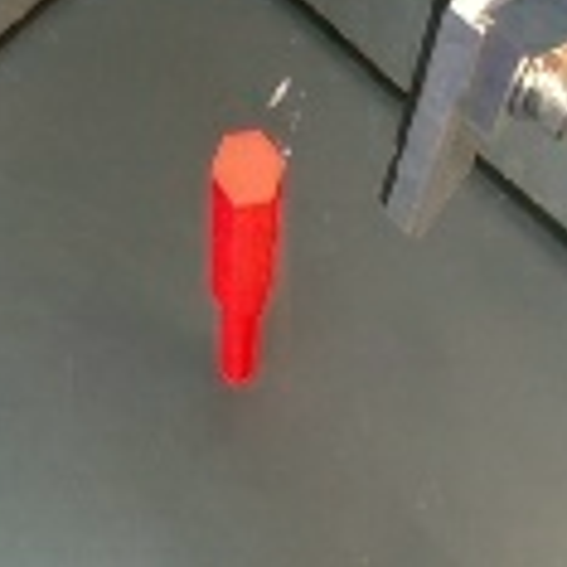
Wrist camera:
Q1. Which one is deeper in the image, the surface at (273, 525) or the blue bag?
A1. I'd need a view that shows the blue bag, and this one doesn't.

Q2. farther from camera: the surface at (375, 104) than the red stick? Reply YES or NO.
A2. YES.

Q3. please estimate depth for the surface at (133, 298)
(in metres)
A3. 0.323 metres or so.

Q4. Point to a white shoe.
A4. There isn't a white shoe in this view.

Q5. What's the camera depth reading for the surface at (75, 404), in metres?
A5. Somewhere near 0.303 metres.

